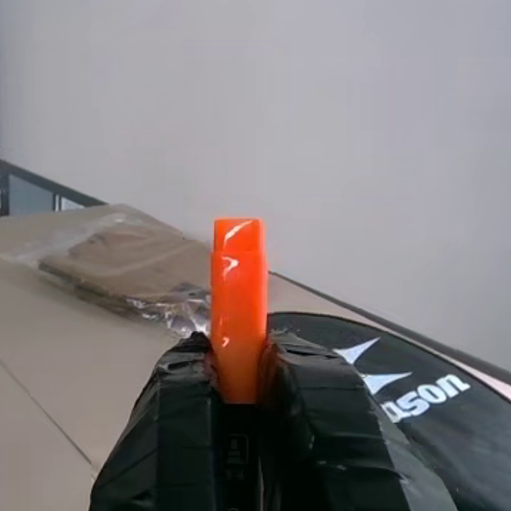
Q1. Estimate the distance from the camera to the orange cap. Answer in meters. Just the number.
A1. 0.093

Q2. How much does the orange cap measure along its longest side, in meters? Just the number.
A2. 0.032

